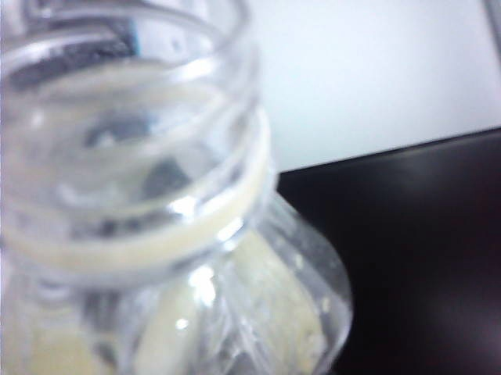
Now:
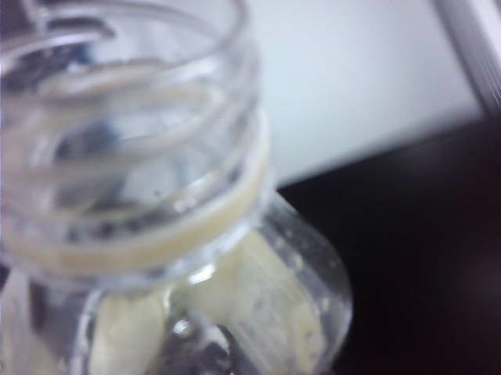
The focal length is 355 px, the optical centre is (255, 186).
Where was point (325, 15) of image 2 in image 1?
[394, 15]
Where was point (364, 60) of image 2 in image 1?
[424, 66]
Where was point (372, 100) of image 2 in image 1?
[423, 106]
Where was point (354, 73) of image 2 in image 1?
[411, 77]
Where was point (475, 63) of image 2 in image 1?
out of view
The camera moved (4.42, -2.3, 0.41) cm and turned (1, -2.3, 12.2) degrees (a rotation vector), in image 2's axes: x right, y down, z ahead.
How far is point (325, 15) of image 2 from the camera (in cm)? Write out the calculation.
Same point in image 1: (394, 15)
Lens distortion: small
Without the rotation = (394, 15) rotated by (-1, 2.3, -12.2) degrees = (370, -7)
Shift in x = 370 − 325 = 45 px
Pixels from centre = 370 − 255 = 115 px
Depth = (focal length × move right − pixels from centre × move ahead) / shift = (355 × 4.42 − 115 × 0.41) / 45 = (1569.1 − 47.15) / 45 = 1521.95 / 45 = 33.8 cm
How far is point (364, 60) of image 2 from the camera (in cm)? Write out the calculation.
Same point in image 1: (424, 66)
Lens distortion: small
Without the rotation = (424, 66) rotated by (-1, 2.3, -12.2) degrees = (411, 36)
Shift in x = 411 − 364 = 47 px
Pixels from centre = 411 − 255 = 156 px
Depth = (focal length × move right − pixels from centre × move ahead) / shift = (355 × 4.42 − 156 × 0.41) / 47 = (1569.1 − 63.96) / 47 = 1505.14 / 47 = 32.0 cm
